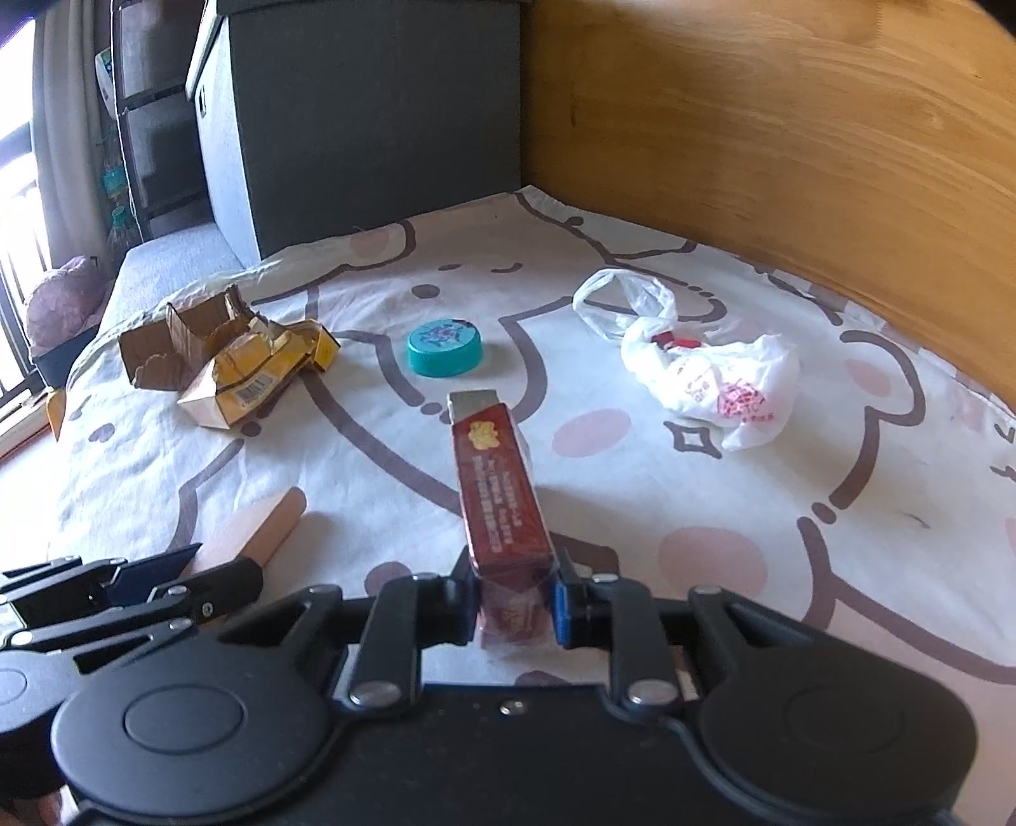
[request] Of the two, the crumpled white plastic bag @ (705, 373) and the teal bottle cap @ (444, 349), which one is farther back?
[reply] The teal bottle cap.
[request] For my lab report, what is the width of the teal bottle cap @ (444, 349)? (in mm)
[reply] 48 mm.
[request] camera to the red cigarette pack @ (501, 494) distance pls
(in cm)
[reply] 12.9 cm.
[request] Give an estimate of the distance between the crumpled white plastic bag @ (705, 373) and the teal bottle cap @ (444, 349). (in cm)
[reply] 15.8 cm.
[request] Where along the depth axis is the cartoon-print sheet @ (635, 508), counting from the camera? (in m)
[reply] 0.207 m.
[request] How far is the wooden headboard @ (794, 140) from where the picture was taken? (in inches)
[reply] 11.9 in.
